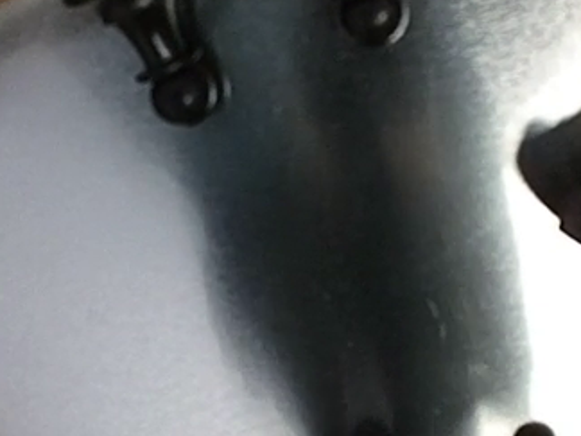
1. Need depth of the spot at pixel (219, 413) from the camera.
9.6 centimeters
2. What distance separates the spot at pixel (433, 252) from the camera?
8.2 centimeters
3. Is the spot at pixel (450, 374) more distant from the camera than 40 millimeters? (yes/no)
yes
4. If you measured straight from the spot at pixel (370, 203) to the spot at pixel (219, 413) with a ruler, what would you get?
4.4 centimeters
